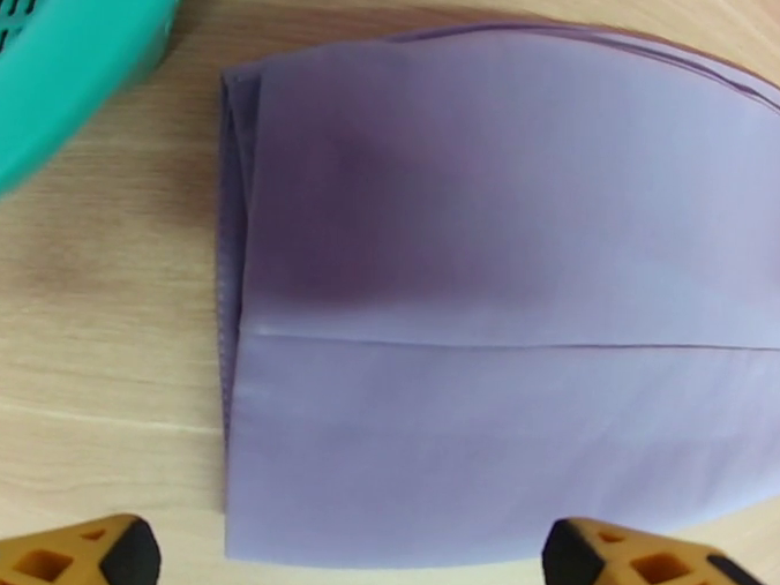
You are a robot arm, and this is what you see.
Distance from the fingertips to the mauve garment at (x=511, y=245): 9.7 centimetres.
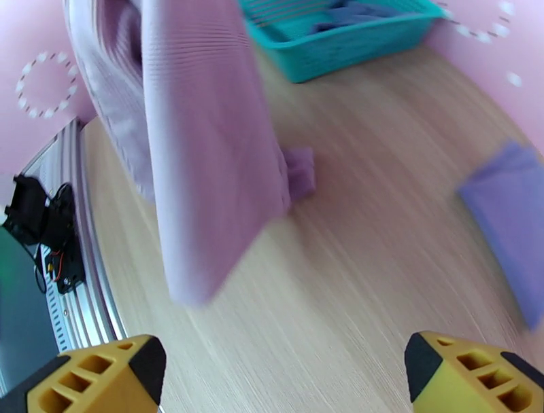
Distance from the fingertips to the cloth at (x=503, y=194): 35.4 centimetres.
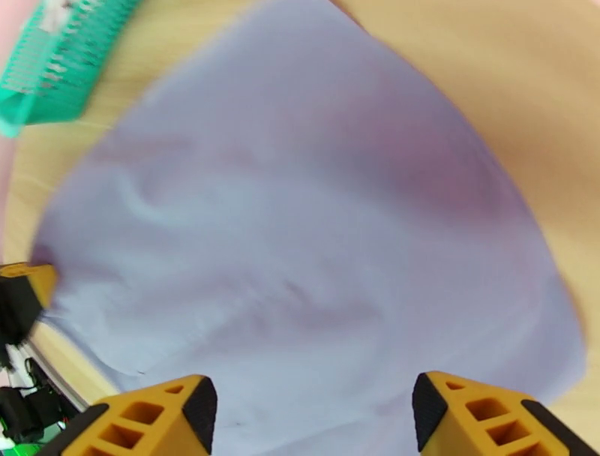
Distance from the fingertips to the grey-lavender garment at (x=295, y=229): 14.7 centimetres.
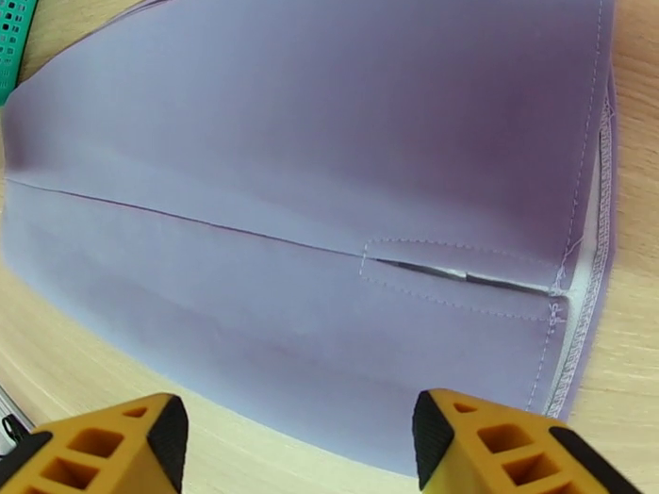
Distance from the fingertips to the grey-lavender garment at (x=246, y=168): 12.1 centimetres.
